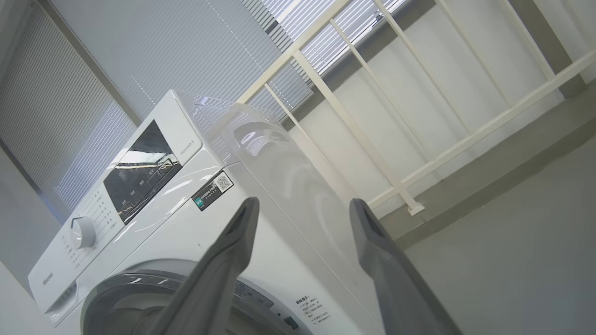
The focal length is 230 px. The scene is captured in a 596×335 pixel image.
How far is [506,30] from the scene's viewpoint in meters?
0.89

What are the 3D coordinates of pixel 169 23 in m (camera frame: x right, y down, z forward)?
(-0.631, -0.712, 1.114)

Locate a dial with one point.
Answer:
(82,233)

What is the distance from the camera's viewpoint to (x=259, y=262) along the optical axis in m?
0.29

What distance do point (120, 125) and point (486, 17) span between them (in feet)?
6.08

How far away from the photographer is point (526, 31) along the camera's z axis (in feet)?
2.84

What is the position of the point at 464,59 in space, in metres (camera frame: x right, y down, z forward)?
(0.691, -0.448, 0.944)

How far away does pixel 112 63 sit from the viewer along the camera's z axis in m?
1.23

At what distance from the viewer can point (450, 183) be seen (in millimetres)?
1100

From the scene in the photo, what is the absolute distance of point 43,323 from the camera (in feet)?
1.46

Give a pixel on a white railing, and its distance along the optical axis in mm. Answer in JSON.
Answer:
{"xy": [372, 153], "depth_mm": 1058}

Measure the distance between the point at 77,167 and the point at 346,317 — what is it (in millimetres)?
1884

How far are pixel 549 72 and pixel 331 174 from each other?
959 mm

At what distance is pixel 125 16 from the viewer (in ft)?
3.78

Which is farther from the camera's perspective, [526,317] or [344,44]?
[344,44]

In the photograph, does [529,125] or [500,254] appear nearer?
[500,254]

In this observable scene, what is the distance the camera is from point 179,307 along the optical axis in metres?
0.06

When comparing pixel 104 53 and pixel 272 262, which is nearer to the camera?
pixel 272 262

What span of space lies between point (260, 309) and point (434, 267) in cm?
82.3
